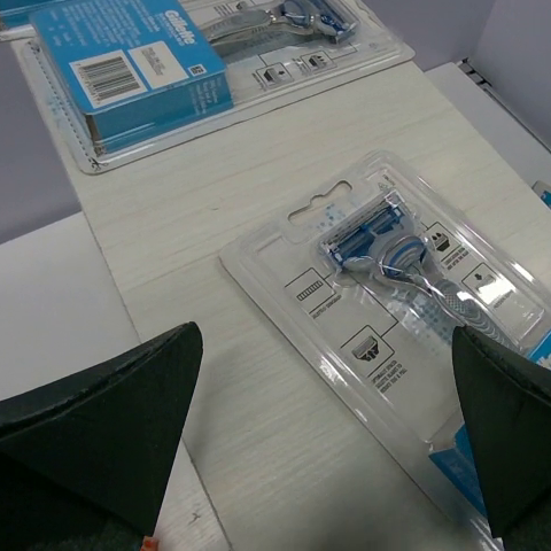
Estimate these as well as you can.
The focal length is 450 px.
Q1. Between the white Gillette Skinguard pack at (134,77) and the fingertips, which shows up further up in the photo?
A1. The white Gillette Skinguard pack at (134,77)

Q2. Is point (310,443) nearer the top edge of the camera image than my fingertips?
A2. No

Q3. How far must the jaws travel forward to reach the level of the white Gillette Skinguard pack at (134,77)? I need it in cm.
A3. About 12 cm

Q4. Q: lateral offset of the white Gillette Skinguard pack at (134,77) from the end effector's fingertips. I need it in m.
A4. Left: 0.09 m

